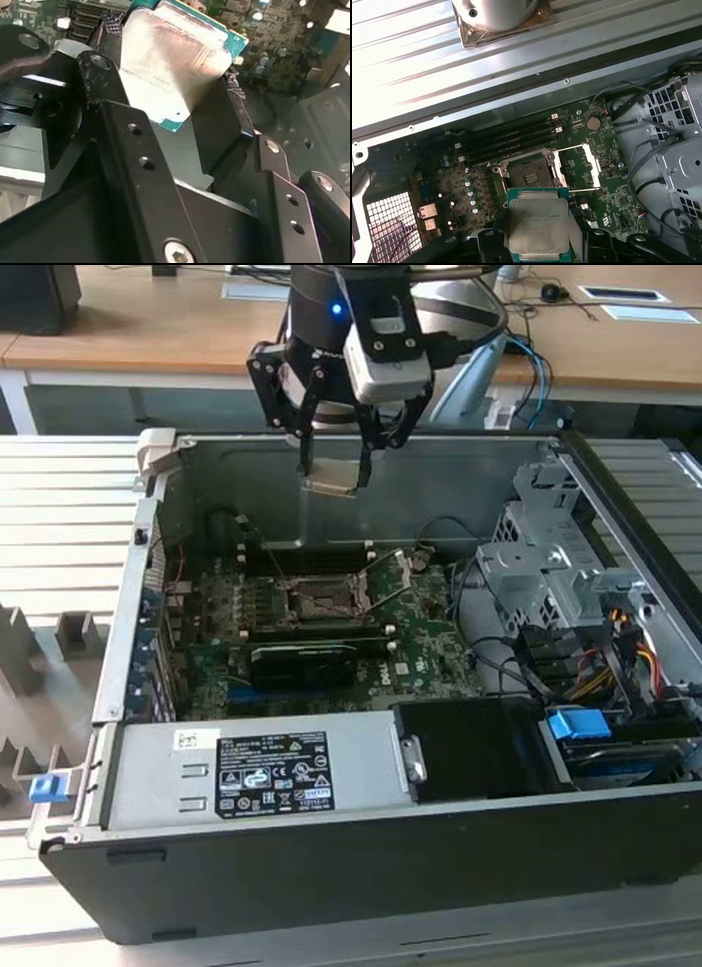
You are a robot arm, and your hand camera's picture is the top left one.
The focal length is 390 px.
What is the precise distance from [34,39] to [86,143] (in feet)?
0.108

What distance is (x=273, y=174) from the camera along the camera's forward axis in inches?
4.10

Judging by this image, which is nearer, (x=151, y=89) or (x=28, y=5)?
(x=151, y=89)

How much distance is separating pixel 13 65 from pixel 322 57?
30.5 centimetres

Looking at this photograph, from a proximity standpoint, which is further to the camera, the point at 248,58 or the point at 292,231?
the point at 248,58

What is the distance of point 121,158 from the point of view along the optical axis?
0.252ft

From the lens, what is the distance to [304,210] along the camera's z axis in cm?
9.6

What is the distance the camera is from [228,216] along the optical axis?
0.090 meters

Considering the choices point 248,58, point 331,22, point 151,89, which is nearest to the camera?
point 151,89

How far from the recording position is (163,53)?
5.55 inches

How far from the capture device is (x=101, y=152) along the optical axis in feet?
0.273

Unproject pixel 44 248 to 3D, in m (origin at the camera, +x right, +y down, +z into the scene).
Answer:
(-0.020, 0.018, 0.061)

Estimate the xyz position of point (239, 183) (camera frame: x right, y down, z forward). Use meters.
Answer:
(0.018, 0.014, 0.113)

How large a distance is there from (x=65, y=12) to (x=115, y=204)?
258 millimetres

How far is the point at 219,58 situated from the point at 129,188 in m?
0.085

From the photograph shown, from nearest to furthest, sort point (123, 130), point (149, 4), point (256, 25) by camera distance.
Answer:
point (123, 130) < point (149, 4) < point (256, 25)

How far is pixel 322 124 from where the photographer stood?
0.973 ft

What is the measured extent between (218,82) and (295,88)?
24.2 cm

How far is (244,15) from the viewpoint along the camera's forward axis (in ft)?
1.047

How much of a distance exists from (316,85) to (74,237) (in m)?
0.311

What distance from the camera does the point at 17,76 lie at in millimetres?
91

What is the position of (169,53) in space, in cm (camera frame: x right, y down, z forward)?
(-0.2, -2.8, 14.1)

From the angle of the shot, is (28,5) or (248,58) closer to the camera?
(28,5)
